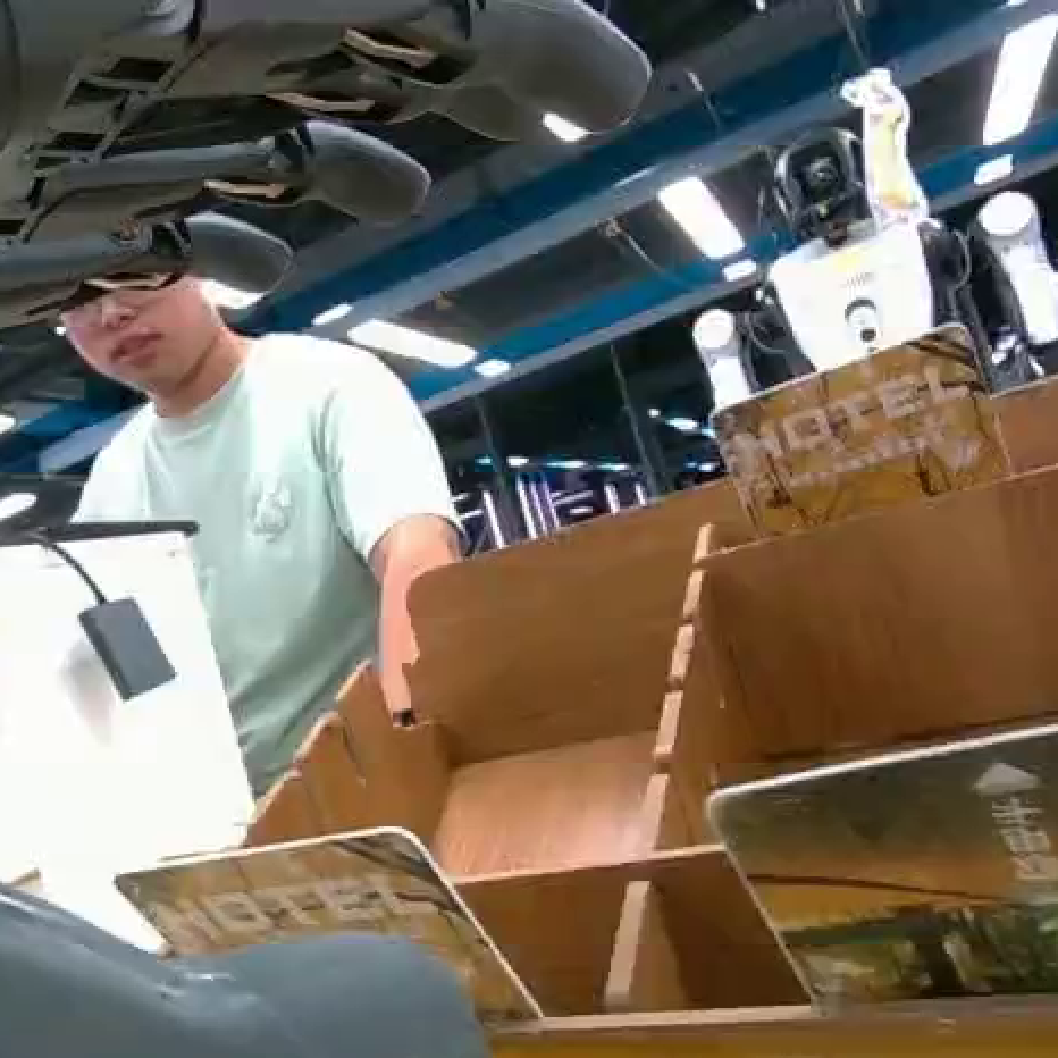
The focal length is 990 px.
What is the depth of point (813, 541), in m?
0.230
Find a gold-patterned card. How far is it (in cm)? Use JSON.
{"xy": [870, 437], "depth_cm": 21.9}
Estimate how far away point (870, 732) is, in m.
0.232
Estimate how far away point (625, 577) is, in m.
0.286
